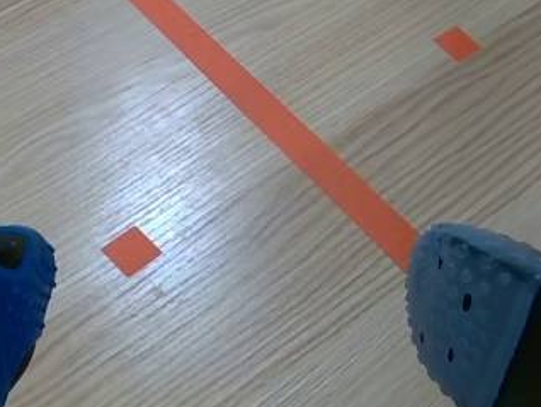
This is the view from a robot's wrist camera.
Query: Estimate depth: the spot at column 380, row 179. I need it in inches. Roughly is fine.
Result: About 13 inches.
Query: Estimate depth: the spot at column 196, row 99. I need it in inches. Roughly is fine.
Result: About 13 inches.
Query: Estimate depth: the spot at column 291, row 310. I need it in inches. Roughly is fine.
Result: About 11 inches.
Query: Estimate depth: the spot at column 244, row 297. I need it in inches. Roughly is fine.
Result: About 11 inches.
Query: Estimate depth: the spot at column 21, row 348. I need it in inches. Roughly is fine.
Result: About 4 inches.
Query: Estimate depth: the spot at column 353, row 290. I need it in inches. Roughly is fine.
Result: About 12 inches.
